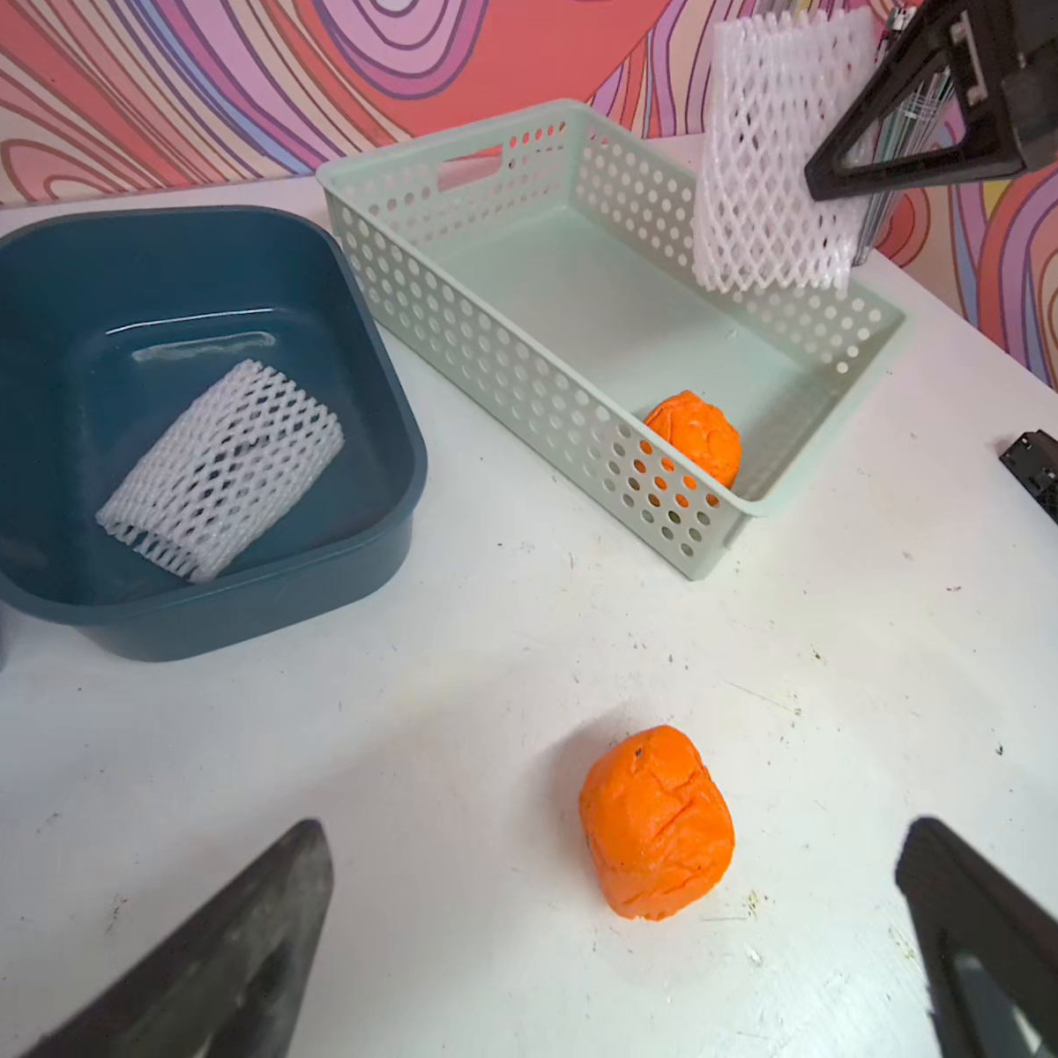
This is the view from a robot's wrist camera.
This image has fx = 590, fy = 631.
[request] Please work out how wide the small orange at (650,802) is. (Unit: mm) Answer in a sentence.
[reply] A grasp on the small orange at (650,802) requires a jaw opening of about 55 millimeters.
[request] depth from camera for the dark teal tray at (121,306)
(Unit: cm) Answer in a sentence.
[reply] The distance from the camera to the dark teal tray at (121,306) is 34.6 centimeters.
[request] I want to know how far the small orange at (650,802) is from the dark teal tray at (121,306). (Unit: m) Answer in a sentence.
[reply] Measured point to point, the small orange at (650,802) and the dark teal tray at (121,306) are 0.392 meters apart.
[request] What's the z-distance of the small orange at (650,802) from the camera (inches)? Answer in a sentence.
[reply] The small orange at (650,802) sits 9.0 inches from the camera.
